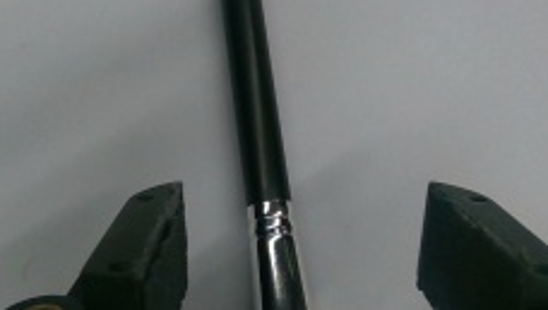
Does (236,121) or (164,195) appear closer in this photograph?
(164,195)

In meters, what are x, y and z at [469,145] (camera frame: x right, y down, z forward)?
(0.057, -0.003, 0.154)

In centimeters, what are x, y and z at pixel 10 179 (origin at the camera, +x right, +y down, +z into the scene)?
(-7.2, 0.7, 13.9)

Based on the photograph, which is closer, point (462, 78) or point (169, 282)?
point (169, 282)

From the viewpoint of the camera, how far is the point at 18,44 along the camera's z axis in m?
0.151

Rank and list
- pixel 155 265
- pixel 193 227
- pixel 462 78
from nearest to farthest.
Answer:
1. pixel 155 265
2. pixel 193 227
3. pixel 462 78

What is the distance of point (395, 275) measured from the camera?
5.54 inches

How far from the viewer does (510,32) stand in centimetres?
16.6

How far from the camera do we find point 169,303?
0.084 m

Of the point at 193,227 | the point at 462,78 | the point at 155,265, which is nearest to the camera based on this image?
the point at 155,265

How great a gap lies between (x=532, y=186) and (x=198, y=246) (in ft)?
0.319

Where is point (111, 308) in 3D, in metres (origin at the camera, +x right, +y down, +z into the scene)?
(-0.022, 0.021, 0.068)

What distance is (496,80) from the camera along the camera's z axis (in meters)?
0.161

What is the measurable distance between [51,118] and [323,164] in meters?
0.077

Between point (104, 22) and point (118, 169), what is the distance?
4.6 cm

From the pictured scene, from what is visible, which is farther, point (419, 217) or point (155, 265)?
point (419, 217)

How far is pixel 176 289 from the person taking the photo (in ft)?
0.297

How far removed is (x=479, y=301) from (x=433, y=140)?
0.081 metres

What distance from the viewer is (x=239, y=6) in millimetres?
150

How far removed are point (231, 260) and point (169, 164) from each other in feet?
0.105

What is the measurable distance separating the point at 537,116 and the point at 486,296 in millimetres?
100

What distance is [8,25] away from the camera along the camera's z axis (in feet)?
0.502

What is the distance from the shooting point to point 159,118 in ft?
0.487
